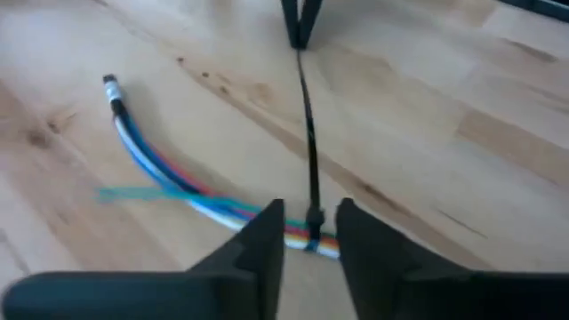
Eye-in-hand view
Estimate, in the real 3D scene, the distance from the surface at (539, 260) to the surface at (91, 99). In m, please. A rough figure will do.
Roughly 0.26 metres.
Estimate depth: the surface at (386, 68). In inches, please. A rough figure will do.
About 8 inches from the camera.
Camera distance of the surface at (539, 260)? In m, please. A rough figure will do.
It's about 0.13 metres away.
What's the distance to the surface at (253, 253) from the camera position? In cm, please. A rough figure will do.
The camera is 6 centimetres from the surface at (253, 253).
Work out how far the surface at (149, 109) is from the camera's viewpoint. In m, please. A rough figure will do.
0.18 metres, roughly.
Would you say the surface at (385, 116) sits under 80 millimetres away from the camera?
Nope
